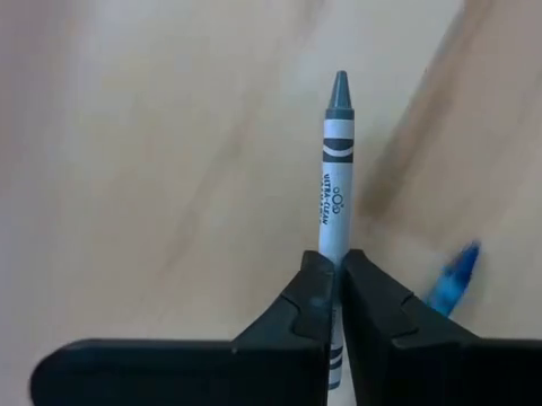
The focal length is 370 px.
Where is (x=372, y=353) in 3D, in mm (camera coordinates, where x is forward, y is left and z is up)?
(67, -19, -28)

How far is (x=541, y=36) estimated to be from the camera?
10.8 centimetres

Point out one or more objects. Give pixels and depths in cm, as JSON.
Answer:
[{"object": "grey crayon", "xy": [335, 169], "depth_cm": 9.1}, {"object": "blue crayon", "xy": [456, 281], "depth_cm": 10.9}]

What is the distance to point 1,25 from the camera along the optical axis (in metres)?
0.112

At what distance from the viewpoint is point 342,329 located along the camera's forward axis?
0.091 meters

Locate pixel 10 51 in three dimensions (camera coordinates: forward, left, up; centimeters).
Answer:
(11.3, 7.5, 4.4)

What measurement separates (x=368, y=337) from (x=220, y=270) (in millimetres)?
59

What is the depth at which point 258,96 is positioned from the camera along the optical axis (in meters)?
0.112

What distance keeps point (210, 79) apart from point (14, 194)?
0.068m

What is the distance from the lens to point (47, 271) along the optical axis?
118 mm

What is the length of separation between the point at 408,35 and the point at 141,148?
0.089 metres

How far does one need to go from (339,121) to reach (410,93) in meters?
0.037

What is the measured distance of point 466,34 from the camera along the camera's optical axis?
10.9 cm

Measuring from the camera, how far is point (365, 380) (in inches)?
2.86

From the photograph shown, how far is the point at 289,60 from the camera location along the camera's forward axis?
0.111 meters
